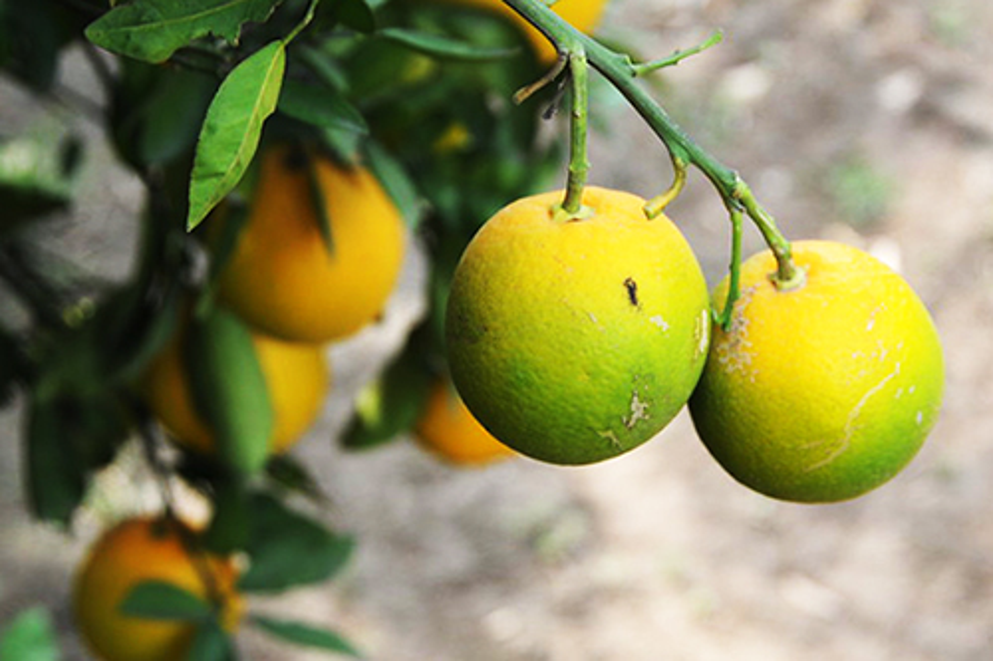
The cluster of fruit at (654, 350) is how far from the camera? Use centimeters.
about 52.7 centimetres
How far is the yellow citrus fruit at (576, 326) away from the cluster of fruit at (654, 350)? Use centimeters.
about 2.3 centimetres
The fruit stem at (576, 132) is how far from the spot at pixel (495, 302)? Use centimeters.
about 5.2 centimetres
Along the viewing direction, how far away is the spot at pixel (495, 302)? Use centimeters.
about 52.9 centimetres
What's the as-the-crow-flies distance from the green leaf at (235, 128) to the spot at pixel (602, 441)? Use centimeters.
about 13.2 centimetres
Estimate the distance between the camera and the yellow citrus fruit at (576, 326). Use centimeters.
about 52.2 centimetres
